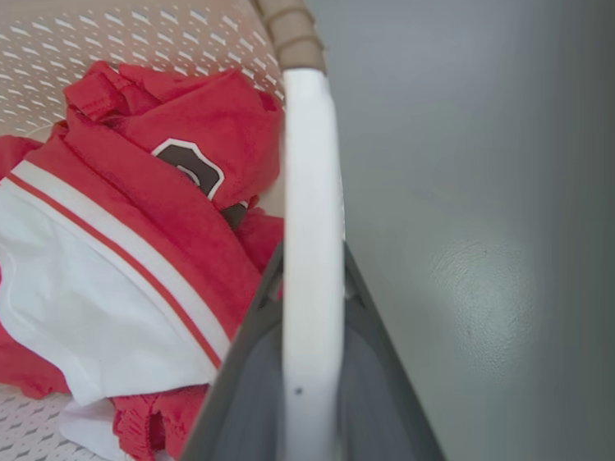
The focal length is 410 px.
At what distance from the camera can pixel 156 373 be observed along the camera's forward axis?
177 millimetres

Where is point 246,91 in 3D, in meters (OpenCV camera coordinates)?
(-0.029, -0.066, 0.188)

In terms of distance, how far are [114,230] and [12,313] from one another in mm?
71

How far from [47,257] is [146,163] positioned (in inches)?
2.59

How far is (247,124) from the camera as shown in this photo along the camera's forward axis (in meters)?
0.190

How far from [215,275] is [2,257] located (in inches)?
4.29

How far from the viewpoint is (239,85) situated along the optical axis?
0.614 ft

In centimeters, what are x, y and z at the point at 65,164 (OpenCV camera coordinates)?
(-11.5, -3.1, 18.4)

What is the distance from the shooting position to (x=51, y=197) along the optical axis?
180mm

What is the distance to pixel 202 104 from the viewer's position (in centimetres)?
18.9

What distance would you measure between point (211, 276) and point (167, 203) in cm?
4.0

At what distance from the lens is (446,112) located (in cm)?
24.4

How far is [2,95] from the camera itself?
220 mm

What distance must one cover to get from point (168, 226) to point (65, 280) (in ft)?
0.179

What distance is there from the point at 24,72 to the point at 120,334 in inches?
5.98

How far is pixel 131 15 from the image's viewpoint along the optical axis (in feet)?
0.563

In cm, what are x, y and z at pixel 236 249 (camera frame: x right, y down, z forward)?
(-3.4, 0.9, 19.0)

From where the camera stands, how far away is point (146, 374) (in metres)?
0.177
